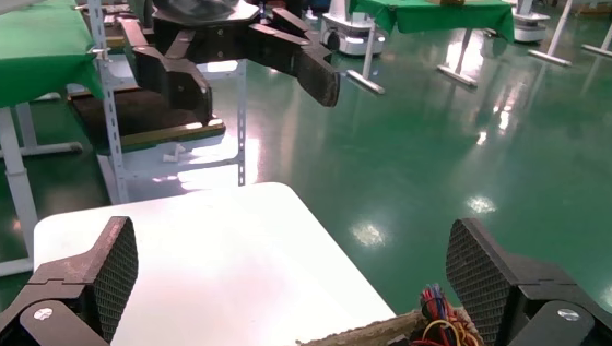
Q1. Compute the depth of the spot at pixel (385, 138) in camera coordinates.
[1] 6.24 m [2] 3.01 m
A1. 2

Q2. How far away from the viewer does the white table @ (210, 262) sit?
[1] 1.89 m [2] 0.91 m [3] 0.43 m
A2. 2

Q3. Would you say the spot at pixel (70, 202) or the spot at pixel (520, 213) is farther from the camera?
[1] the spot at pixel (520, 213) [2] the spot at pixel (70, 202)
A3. 1

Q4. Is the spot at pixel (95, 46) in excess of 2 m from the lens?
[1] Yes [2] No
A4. 2

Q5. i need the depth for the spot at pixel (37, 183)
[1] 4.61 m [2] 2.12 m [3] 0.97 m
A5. 2

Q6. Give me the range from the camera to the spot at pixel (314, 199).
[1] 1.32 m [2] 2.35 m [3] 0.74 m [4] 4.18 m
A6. 2

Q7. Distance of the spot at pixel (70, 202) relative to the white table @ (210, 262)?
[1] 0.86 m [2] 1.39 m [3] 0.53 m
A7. 2

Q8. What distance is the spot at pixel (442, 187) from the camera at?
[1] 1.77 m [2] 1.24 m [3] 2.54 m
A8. 3

